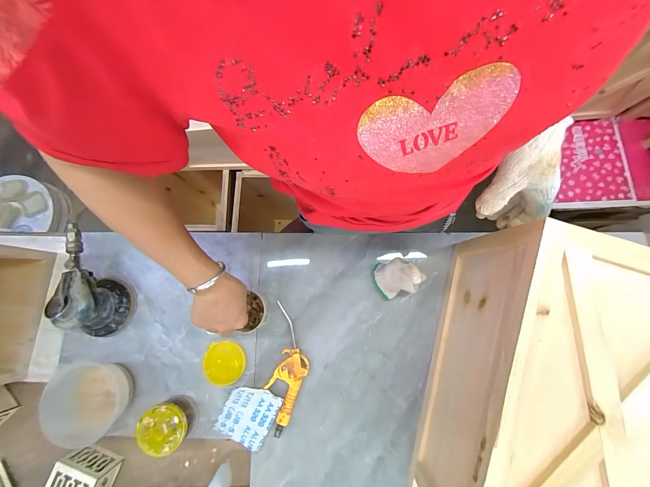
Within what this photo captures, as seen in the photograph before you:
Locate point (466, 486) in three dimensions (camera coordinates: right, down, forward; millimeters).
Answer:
(175, 301, 340)

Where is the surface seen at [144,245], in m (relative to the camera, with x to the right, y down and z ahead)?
(-0.222, 0.003, 0.339)

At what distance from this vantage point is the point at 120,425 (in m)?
0.510

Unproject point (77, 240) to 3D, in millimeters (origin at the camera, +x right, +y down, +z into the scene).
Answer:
(-473, -5, 524)

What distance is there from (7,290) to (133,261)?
0.965ft

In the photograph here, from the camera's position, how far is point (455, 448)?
0.395m

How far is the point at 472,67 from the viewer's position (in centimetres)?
14.0

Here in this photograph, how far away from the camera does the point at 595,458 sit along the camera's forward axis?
304 mm

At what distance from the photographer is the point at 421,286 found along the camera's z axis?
560 millimetres

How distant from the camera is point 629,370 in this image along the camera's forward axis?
31.2 centimetres

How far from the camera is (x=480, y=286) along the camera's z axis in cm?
44.6

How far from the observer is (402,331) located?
0.545 m

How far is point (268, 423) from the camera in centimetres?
51.8

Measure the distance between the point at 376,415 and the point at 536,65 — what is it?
56.2cm

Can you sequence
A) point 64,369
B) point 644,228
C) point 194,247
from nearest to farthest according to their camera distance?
point 194,247 → point 64,369 → point 644,228

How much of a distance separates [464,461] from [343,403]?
217 mm

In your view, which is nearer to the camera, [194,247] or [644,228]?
[194,247]

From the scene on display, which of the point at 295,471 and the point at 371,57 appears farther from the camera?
the point at 295,471

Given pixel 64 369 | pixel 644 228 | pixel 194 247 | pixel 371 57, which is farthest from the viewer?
pixel 644 228

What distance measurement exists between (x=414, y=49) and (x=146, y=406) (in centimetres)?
67.0

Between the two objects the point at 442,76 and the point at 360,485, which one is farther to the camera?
the point at 360,485

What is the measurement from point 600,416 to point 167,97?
0.521 metres

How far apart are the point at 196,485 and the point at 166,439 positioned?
15.0cm
